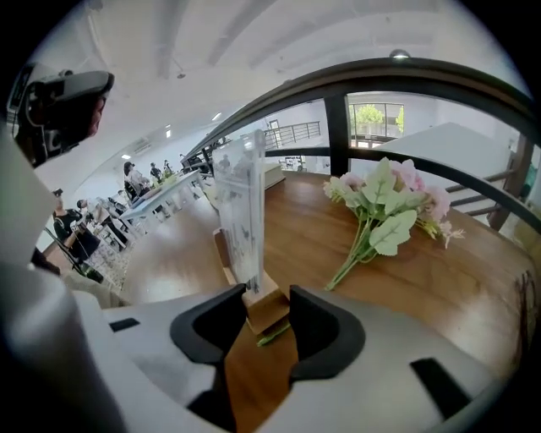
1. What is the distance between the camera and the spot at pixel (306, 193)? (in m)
Looks like 0.279 m.
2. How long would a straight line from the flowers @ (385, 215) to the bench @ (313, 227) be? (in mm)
About 99 mm, straight-line.
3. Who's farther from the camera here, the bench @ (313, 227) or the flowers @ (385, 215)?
The bench, by depth.
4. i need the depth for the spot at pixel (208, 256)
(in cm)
The spot at pixel (208, 256) sits about 20.8 cm away.
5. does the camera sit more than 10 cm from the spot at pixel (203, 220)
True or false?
true
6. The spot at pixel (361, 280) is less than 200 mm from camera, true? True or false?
true
